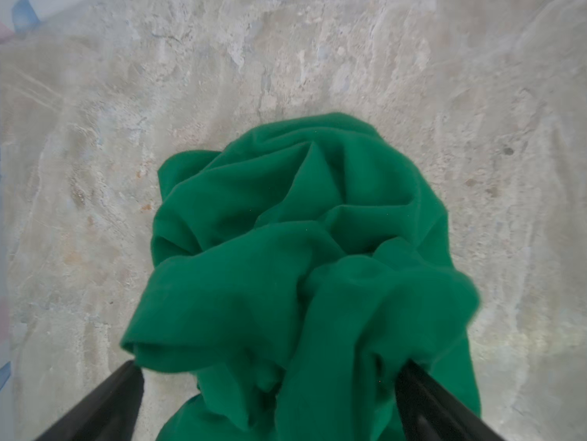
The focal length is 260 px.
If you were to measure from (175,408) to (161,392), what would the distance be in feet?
0.05

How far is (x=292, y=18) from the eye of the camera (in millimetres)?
203

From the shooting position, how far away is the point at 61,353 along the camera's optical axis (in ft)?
0.66

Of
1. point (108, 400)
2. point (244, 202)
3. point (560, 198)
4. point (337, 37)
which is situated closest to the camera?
point (108, 400)

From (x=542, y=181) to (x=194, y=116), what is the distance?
0.790ft

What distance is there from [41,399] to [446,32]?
40.9 cm

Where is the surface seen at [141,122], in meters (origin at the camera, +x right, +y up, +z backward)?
(-0.129, 0.077, -0.210)

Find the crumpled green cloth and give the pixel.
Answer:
[297,235]

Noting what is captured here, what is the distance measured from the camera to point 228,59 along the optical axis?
0.677 feet

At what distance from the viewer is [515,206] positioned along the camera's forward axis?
17.4cm

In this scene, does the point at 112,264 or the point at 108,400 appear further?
the point at 112,264

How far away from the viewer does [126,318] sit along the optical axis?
0.20 m

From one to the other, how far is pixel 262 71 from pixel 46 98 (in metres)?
0.21

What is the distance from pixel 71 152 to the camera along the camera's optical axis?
0.21 meters

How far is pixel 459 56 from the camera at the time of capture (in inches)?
7.34

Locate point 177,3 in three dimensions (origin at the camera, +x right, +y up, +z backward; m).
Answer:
(-0.101, 0.175, -0.218)

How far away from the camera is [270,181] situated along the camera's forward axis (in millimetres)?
148

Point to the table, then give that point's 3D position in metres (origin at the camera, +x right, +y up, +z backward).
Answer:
(507, 105), at (0.135, 0.068, -0.180)

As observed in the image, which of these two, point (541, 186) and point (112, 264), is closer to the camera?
point (541, 186)
